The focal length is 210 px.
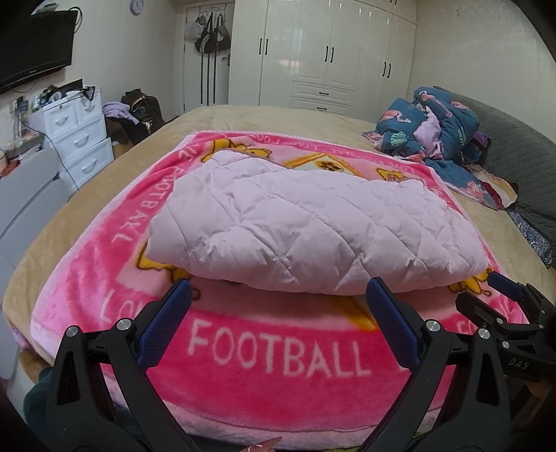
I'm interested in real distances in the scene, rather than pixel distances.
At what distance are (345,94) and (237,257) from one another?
2.847 meters

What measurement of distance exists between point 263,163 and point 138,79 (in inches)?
100.49

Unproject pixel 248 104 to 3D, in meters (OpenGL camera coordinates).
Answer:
(-0.368, 1.491, -2.432)

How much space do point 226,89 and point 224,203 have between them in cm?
326.0

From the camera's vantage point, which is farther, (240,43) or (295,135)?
(240,43)

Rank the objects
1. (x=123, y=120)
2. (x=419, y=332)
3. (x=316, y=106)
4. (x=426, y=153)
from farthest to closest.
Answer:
(x=316, y=106) → (x=123, y=120) → (x=426, y=153) → (x=419, y=332)

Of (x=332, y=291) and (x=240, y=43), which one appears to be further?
(x=240, y=43)

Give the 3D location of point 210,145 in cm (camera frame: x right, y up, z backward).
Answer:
(-22.3, 25.4, -65.5)

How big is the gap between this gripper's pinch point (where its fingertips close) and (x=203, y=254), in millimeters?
130

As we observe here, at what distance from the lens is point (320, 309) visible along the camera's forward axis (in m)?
0.277

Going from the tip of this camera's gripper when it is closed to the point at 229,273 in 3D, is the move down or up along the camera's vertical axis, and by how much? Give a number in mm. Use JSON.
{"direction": "down", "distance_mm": 24}

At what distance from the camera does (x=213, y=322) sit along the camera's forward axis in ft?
0.797

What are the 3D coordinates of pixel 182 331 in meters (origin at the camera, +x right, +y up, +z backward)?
(-0.119, -0.138, -0.224)

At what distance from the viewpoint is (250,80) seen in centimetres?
222.0

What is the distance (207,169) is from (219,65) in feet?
10.455

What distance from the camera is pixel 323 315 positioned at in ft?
0.890

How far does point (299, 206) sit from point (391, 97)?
302.8cm

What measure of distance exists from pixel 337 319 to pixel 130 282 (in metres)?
0.312

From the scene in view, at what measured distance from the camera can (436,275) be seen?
0.255 m

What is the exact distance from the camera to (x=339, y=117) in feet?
5.240

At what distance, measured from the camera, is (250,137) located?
755 millimetres

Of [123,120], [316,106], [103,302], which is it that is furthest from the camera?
[316,106]

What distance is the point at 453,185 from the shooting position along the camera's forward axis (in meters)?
0.740

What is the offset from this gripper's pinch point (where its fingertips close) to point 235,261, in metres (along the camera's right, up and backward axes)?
(-0.046, -0.009, -0.101)

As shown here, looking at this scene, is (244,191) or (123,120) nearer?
(244,191)

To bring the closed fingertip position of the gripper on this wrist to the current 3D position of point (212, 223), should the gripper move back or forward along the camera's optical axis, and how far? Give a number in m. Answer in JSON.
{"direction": "forward", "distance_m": 0.121}

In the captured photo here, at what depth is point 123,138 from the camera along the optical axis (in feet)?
4.046
